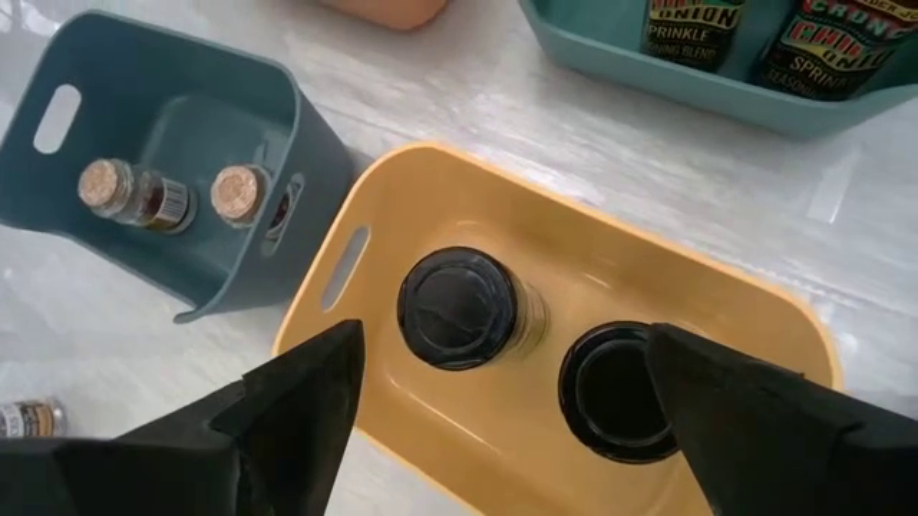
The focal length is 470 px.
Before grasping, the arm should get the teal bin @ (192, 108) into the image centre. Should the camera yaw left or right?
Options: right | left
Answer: left
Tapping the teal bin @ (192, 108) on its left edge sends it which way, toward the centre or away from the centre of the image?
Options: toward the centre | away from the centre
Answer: toward the centre
